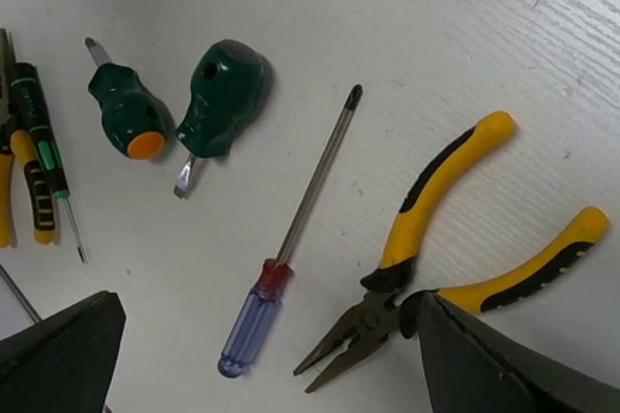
[request] To end up at the thin dark-green screwdriver @ column 27, row 94, should the blue-handled screwdriver @ column 259, row 310 be nudged left or right?
[reply] left
[request] To put the thin dark-green screwdriver @ column 27, row 94 at the blue-handled screwdriver @ column 259, row 310, which way in the frame must it move? Answer with up or down.
[reply] down
